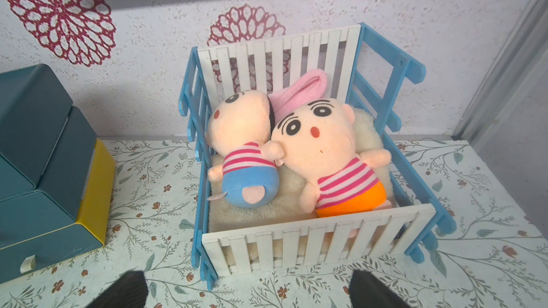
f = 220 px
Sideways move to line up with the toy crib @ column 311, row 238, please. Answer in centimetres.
7.6 centimetres to the right or so.
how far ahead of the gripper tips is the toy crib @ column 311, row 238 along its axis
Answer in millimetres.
That'd be 142 millimetres.
